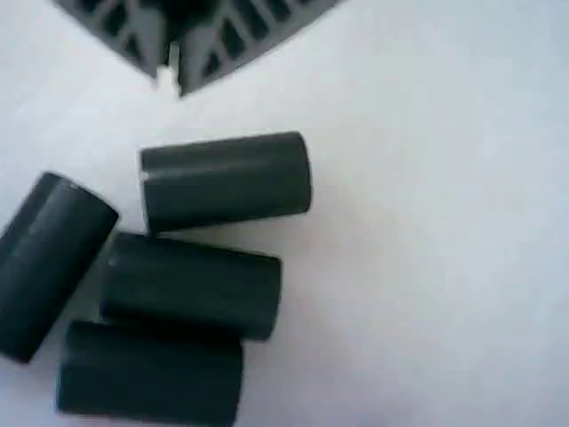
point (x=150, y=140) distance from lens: 207 millimetres
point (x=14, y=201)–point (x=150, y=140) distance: 79 millimetres
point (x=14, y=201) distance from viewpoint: 210 millimetres
